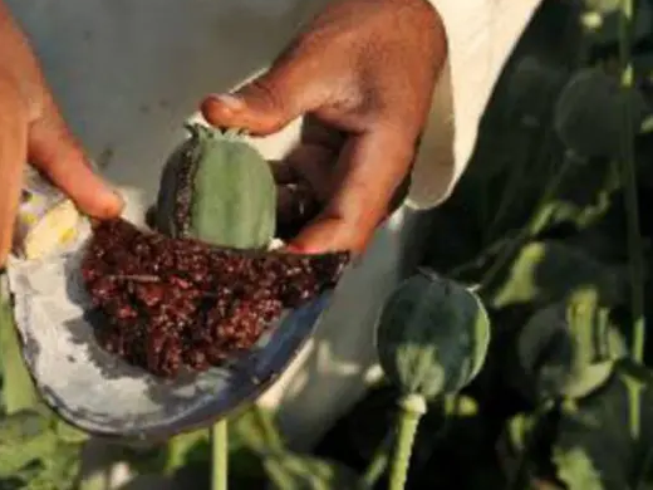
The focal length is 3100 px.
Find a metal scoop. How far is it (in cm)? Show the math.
Location: (103, 371)
Edge pixels: (8, 275), (239, 406)
Span in pixels = sqrt((239 - 8)^2 + (406 - 275)^2) = 266 px
Real span ≈ 10.4 cm
Depth = focal length * real span / span in pixels = 3100 * 10.4 / 266 = 121.2 cm
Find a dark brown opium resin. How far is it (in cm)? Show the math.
Location: (190, 295)
Edge pixels: (92, 298), (335, 283)
Span in pixels = sqrt((335 - 92)^2 + (298 - 283)^2) = 243 px
Real span ≈ 9.8 cm
Depth = focal length * real span / span in pixels = 3100 * 9.8 / 243 = 125.0 cm
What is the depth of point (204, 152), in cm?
121.0
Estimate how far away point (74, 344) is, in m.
1.222
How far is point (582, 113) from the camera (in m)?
1.676
